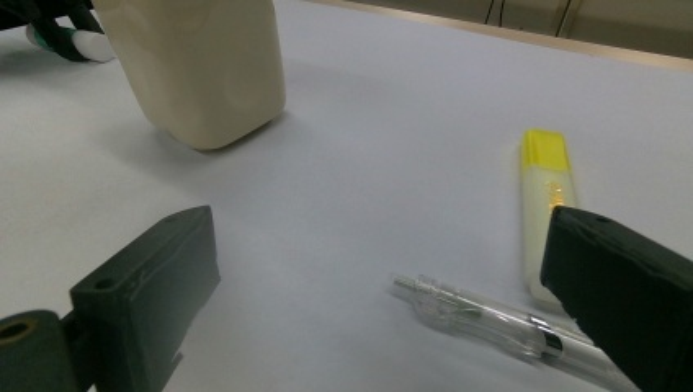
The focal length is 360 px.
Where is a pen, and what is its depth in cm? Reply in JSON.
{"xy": [453, 309], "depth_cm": 14.1}
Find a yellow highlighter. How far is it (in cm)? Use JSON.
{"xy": [546, 182], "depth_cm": 18.1}
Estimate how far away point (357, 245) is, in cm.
17.0
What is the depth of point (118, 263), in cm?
6.4
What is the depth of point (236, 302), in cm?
14.9
